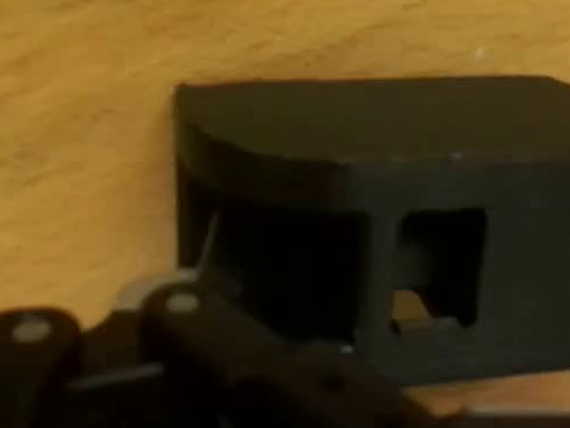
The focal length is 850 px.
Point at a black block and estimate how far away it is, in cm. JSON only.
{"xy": [417, 210], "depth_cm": 14.2}
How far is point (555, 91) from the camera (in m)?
0.173
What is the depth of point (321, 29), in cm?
17.0
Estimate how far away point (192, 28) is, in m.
0.165
